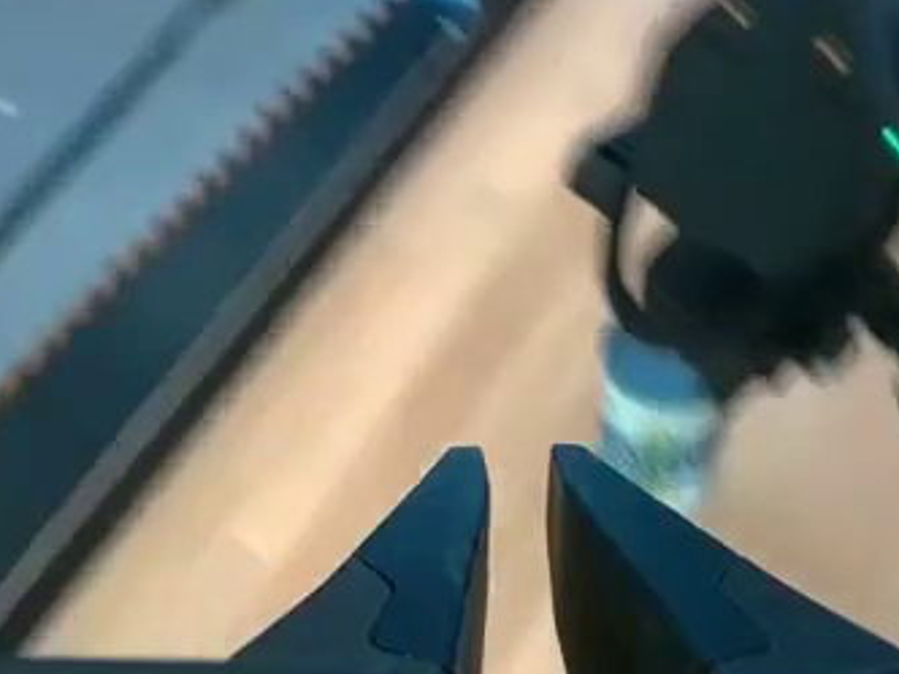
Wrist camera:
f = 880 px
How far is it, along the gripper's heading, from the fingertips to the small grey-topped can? I'd say 25.8 cm.
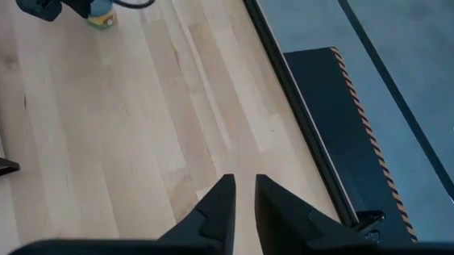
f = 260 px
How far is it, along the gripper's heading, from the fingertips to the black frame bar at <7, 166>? I'd say 26.9 cm.
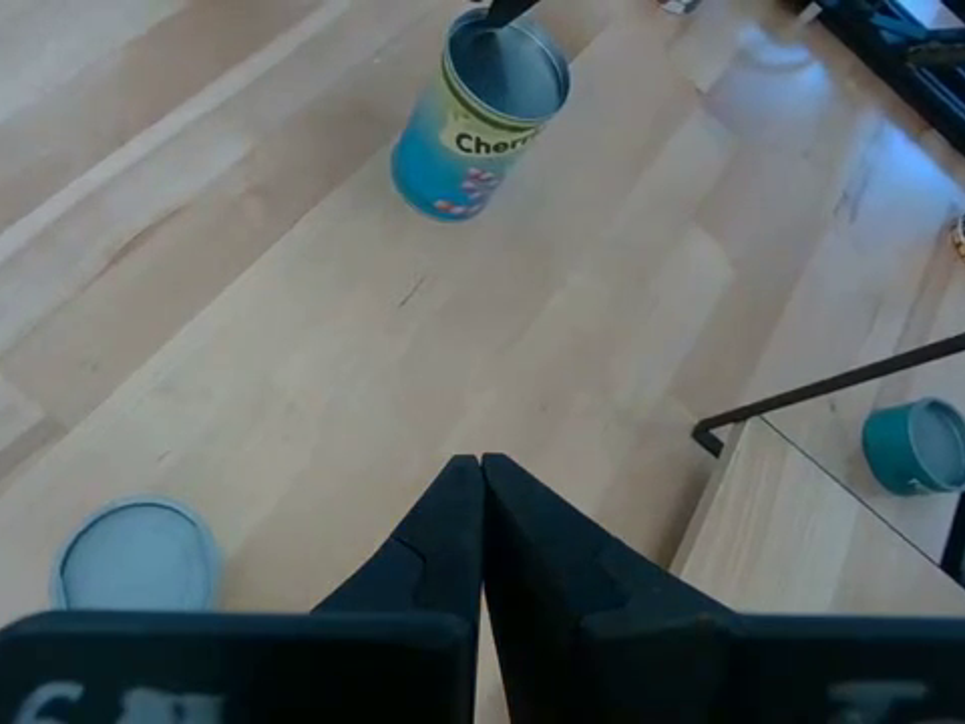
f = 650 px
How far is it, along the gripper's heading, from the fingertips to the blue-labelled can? I'd say 24.1 cm.
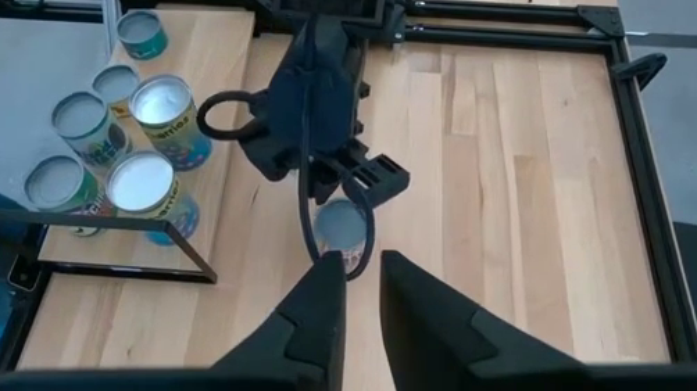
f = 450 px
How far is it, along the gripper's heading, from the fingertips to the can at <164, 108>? I'd say 38.9 cm.
